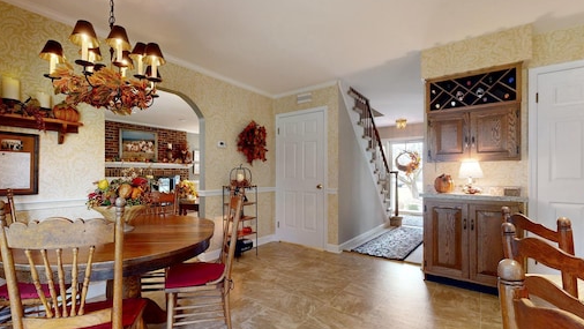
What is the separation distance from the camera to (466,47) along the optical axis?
10.4 feet

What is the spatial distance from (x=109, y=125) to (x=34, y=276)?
6.94 meters

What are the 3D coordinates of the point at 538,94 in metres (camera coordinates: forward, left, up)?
(3.06, -2.44, 0.70)

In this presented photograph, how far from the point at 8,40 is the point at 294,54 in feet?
8.92

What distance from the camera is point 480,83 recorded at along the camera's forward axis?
10.5 feet

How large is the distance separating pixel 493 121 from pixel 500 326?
1.94m

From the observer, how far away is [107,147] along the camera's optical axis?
21.1ft

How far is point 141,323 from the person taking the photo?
1317mm

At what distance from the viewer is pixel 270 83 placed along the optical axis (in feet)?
14.2

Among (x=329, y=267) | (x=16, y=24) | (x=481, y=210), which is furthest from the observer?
(x=329, y=267)

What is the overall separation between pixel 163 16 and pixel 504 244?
288cm

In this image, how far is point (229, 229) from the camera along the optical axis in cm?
204

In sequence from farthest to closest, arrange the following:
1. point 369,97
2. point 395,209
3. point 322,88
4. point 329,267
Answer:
point 395,209, point 369,97, point 322,88, point 329,267

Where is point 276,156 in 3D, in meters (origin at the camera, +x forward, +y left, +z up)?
(4.88, 0.33, 0.14)

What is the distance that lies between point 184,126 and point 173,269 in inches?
270

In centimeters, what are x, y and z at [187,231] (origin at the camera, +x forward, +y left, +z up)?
(175, 73, -46)

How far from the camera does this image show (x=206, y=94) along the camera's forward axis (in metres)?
3.70

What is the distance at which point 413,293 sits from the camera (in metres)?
2.78

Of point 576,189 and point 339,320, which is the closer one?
point 339,320

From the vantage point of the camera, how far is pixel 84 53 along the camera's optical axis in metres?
1.55

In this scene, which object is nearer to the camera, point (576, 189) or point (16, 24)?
point (16, 24)

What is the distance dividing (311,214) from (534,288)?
361 centimetres
